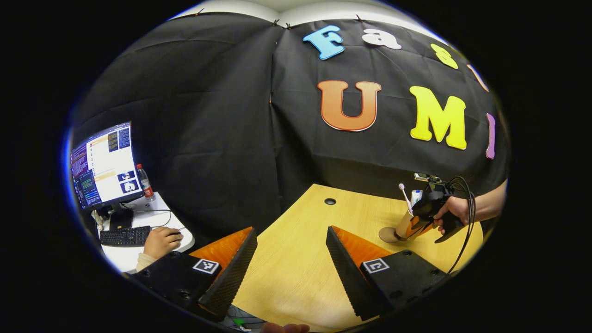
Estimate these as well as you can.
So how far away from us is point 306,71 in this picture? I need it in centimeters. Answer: 60.2 cm
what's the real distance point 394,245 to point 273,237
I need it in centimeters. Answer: 39.5 cm
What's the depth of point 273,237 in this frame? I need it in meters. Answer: 0.399 m
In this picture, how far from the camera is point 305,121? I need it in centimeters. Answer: 68.7 cm
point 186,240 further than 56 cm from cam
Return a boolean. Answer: false
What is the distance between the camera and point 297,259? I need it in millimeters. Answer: 324 mm
